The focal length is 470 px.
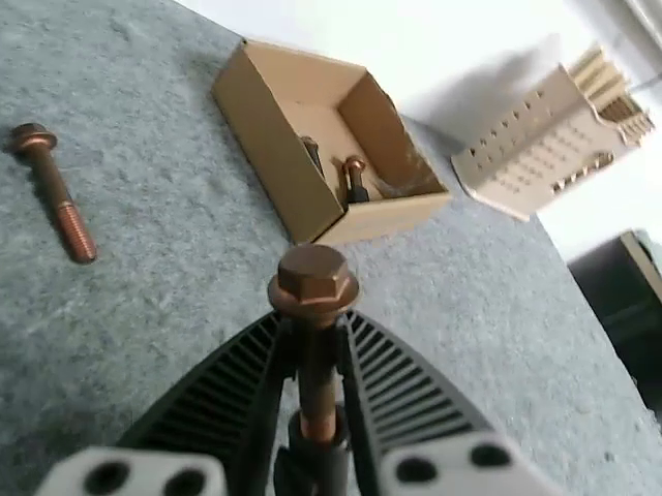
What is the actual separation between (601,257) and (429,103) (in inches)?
32.42

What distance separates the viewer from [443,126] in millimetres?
639

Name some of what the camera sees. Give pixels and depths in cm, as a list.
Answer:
- bolt [313, 291]: 11.1 cm

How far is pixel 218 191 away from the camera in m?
0.31

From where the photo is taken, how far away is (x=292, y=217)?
1.067 ft

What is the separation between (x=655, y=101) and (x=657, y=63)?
0.254 ft

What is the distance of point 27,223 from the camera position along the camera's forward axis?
219mm

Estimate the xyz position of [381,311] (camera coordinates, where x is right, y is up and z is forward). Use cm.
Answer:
(3.7, -4.8, 34.4)

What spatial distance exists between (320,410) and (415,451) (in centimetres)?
5.0

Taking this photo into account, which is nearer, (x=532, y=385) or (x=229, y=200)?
(x=229, y=200)

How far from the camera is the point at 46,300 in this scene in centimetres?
20.5

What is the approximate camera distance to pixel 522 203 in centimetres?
62.1

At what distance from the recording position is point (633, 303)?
127.3 centimetres

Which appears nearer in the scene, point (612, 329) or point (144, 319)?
point (144, 319)

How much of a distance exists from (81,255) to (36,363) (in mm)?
54

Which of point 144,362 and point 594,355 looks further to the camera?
point 594,355

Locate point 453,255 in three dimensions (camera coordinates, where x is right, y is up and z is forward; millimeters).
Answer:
(121, -9, 464)

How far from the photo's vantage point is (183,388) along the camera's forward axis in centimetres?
9.8
